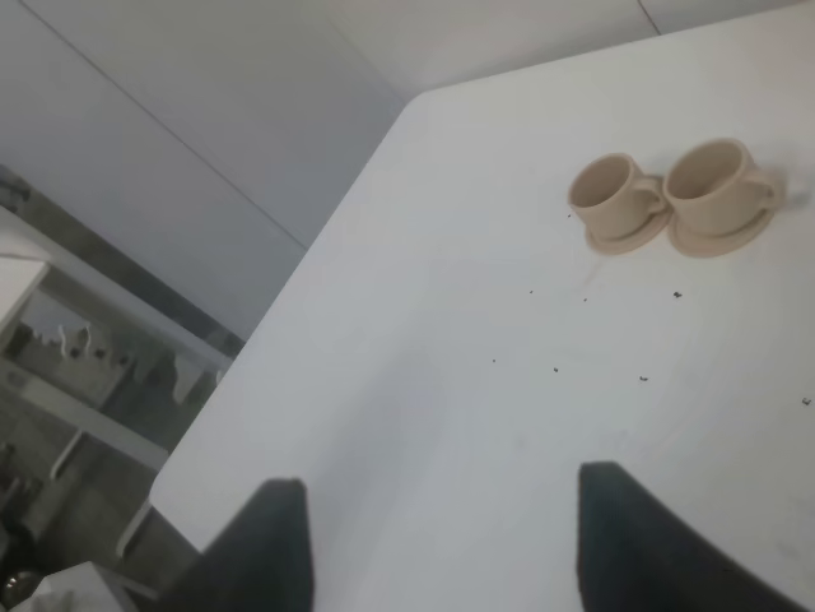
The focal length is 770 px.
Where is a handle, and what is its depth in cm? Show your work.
Pixel: (768, 181)
Opposite edges: (755, 168), (780, 206)
Size in the image = √((780 − 755)² + (206 − 168)²) = 45 px
Physical size ≈ 3.0 cm
Distance from the camera = focal length × physical size ÷ size in the image = 770 × 3.0 ÷ 45 = 51.3 cm
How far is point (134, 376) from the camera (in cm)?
351.4
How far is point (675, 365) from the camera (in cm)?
49.1
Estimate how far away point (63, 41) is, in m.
1.658
